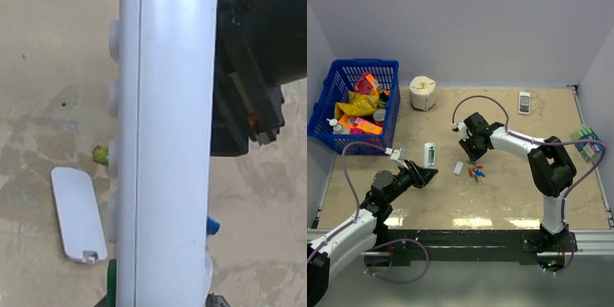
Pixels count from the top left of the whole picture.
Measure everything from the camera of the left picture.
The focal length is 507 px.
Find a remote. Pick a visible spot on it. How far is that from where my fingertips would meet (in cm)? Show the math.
Where the fingertips would meet: pixel (166, 306), depth ≈ 14.8 cm
Remote: pixel (158, 141), depth ≈ 9.1 cm
Forward = object depth - fingertip depth = 9.1 - 14.8 = -5.7 cm
Right of the fingertips ≈ 0.2 cm
Down from the fingertips ≈ -3.9 cm
Distance = √(forward² + right² + down²) = √((-5.7)² + 0.2² + (-3.9)²) = 6.9 cm
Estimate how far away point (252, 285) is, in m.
0.381
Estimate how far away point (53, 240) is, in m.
0.279
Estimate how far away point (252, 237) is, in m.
0.405
